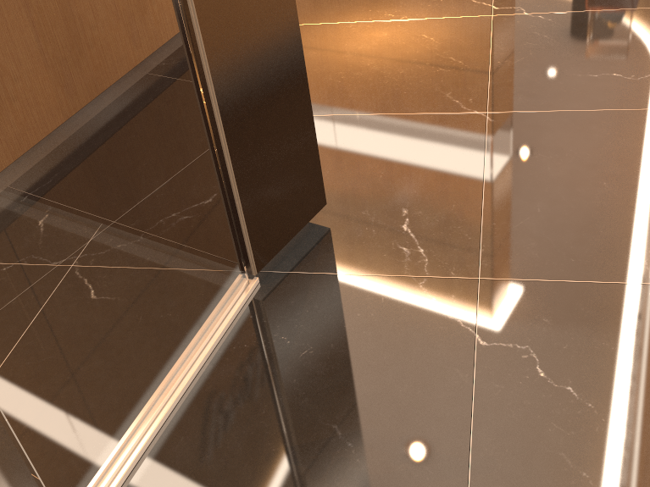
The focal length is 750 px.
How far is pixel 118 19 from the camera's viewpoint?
1551 millimetres

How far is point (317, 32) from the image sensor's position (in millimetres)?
3826

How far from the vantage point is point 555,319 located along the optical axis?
2025 mm

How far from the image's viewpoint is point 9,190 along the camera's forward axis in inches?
53.1

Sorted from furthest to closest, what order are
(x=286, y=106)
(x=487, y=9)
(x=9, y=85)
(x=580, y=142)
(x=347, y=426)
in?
(x=487, y=9) > (x=580, y=142) > (x=286, y=106) > (x=347, y=426) > (x=9, y=85)

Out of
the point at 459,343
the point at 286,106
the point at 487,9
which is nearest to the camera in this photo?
the point at 459,343

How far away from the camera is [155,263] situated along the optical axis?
1.81 meters

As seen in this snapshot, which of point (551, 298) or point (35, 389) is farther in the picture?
point (551, 298)

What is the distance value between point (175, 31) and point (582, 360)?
1.28m

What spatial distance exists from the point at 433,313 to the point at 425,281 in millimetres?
138

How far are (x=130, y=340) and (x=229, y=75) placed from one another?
0.71m

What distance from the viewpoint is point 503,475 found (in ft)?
5.50

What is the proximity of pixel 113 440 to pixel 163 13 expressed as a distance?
99 centimetres

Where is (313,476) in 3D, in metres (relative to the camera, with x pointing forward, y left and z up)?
(1.74, 0.03, -0.53)

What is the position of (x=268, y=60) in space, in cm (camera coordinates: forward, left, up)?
(204, 16, 50)

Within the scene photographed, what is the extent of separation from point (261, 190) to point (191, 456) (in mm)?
757

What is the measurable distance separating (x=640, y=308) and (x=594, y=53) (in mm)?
1611

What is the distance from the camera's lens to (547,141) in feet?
8.94

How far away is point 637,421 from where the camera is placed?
174 centimetres

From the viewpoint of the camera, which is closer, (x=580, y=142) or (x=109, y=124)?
(x=109, y=124)

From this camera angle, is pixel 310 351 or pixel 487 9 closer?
pixel 310 351

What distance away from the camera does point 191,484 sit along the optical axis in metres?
1.76

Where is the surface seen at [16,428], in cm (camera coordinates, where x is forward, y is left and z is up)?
(145, 59, -36)
